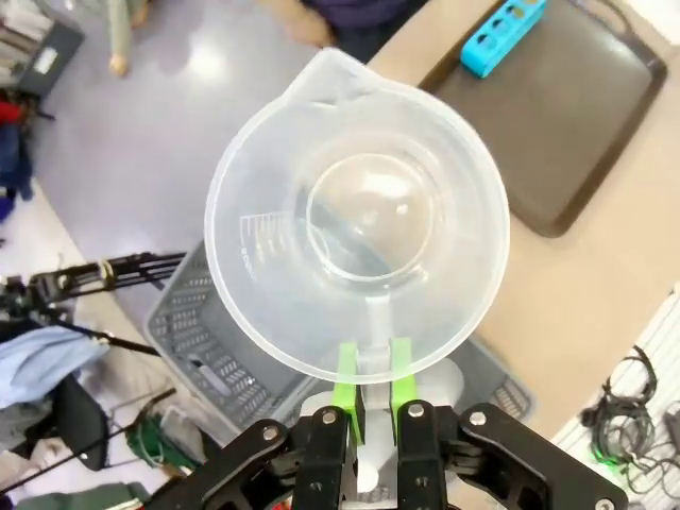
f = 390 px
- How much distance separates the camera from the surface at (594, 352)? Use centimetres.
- about 48.6 cm
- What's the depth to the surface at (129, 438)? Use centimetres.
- about 154.0 cm
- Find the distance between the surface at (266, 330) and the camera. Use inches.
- about 4.8 in
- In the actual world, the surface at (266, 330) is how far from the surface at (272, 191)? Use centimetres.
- about 5.2 cm
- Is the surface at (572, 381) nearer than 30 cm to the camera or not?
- no
